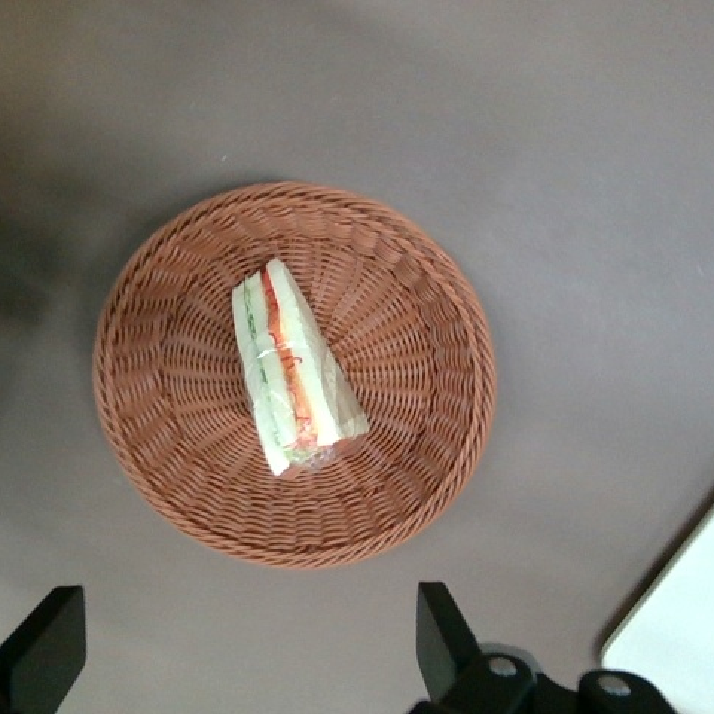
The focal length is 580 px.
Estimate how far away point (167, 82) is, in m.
0.416
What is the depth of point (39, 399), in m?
0.488
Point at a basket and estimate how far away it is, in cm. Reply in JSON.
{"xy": [183, 476], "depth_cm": 46.8}
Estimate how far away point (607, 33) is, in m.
0.395
